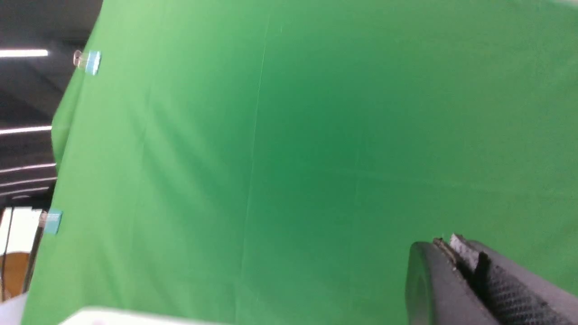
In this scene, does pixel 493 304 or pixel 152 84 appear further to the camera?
pixel 152 84

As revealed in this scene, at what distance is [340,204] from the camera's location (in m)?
0.671

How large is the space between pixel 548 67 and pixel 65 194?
2.781 ft

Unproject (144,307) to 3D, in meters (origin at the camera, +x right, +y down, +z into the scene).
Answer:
(-0.231, 0.220, 0.645)

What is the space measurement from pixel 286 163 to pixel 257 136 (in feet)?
0.222

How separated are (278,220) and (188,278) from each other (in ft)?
0.562

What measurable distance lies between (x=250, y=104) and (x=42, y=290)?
0.436 metres

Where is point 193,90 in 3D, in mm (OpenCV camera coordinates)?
(-162, -127, 676)

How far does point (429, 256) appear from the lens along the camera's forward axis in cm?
10.4

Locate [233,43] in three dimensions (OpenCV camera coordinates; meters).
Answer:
(-0.096, -0.209, 0.684)

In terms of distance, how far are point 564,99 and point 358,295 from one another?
0.494 m

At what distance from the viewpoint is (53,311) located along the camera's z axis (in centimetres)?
63.2

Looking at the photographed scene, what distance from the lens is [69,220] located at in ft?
2.160

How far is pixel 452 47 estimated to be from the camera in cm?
70.7

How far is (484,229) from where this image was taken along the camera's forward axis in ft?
2.263

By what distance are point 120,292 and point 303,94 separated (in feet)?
1.418

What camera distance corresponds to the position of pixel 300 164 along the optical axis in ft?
2.214

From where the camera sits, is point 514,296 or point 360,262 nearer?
point 514,296

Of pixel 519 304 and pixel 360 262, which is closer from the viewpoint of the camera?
pixel 519 304

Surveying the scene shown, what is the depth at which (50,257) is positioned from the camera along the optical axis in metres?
0.643

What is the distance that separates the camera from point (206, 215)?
2.192 feet
